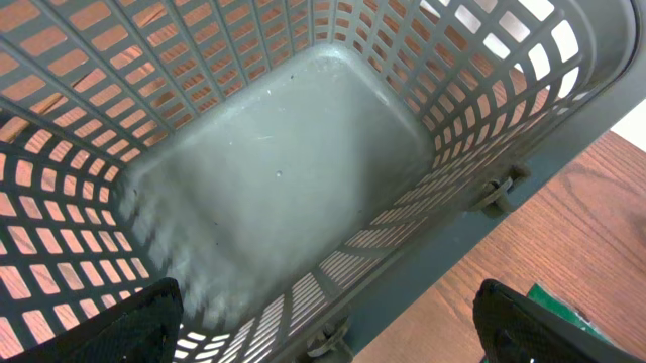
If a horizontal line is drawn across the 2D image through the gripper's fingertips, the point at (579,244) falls above it.
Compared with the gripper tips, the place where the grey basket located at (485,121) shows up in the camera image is higher.
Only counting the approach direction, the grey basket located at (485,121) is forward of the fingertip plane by 10in.
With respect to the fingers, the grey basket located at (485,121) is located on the right.
